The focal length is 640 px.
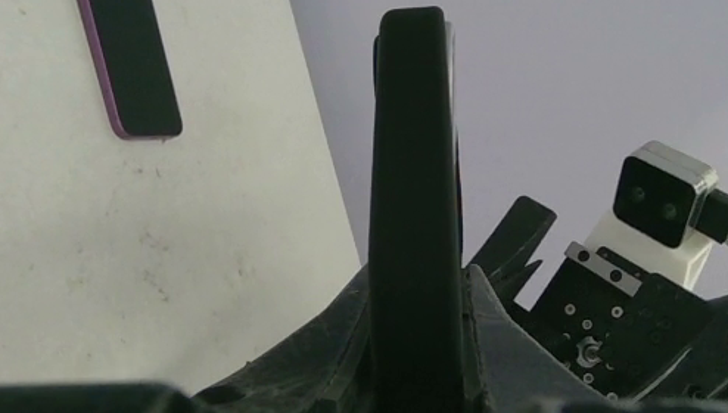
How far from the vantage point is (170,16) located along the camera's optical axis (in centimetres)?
56.7

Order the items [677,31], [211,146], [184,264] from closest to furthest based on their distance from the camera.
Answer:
[184,264] < [211,146] < [677,31]

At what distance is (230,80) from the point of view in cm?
63.1

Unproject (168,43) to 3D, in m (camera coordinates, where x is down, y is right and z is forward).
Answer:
(-0.136, -0.161, 0.558)

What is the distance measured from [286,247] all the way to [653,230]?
0.414 meters

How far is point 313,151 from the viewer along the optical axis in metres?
0.766

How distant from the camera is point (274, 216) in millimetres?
652

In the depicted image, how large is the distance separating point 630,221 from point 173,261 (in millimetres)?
335

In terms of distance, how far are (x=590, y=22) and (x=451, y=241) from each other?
2.436 ft

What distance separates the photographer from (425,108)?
0.097 m

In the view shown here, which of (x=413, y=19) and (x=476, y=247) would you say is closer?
(x=413, y=19)

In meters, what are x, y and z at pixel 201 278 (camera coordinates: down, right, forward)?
(0.056, -0.126, 0.524)

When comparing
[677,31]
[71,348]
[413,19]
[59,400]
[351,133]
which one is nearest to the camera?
[59,400]

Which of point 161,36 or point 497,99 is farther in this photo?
point 497,99

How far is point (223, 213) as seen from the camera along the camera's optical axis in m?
0.572

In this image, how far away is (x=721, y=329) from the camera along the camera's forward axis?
0.896 ft

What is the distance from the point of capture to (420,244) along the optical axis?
87 mm

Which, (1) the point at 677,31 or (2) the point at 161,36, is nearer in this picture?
(2) the point at 161,36

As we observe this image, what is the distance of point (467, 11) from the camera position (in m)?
0.785

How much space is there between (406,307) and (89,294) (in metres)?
0.383

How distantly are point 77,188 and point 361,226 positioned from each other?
0.456m

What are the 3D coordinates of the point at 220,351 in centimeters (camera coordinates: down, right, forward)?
(11.5, -11.2, 52.6)

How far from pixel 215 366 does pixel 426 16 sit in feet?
1.502
